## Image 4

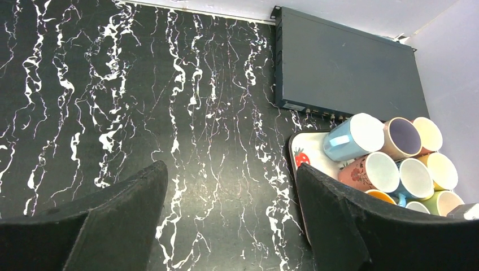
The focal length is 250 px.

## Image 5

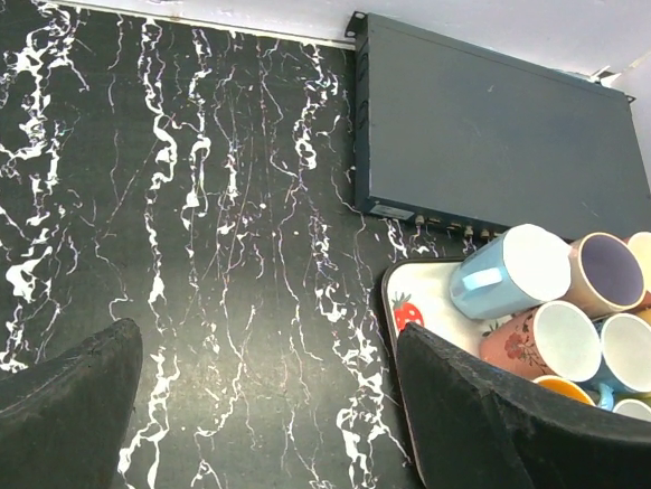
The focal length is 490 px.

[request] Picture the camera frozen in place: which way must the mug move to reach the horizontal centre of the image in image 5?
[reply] left
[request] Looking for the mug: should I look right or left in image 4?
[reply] right
